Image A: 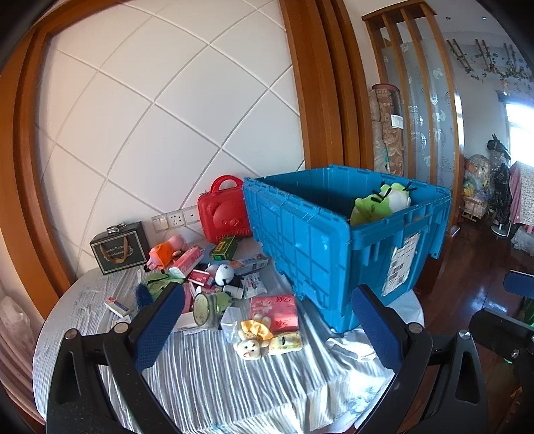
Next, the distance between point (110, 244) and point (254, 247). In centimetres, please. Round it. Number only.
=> 67
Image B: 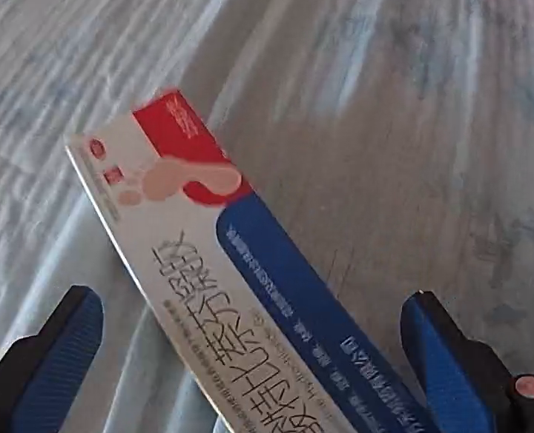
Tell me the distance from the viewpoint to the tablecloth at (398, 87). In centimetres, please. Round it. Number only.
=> 17
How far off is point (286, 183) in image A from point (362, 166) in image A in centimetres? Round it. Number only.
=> 62
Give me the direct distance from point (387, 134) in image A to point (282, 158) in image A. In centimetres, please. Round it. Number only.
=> 77
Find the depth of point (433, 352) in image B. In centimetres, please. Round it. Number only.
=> 10
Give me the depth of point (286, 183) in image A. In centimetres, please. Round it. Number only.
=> 80
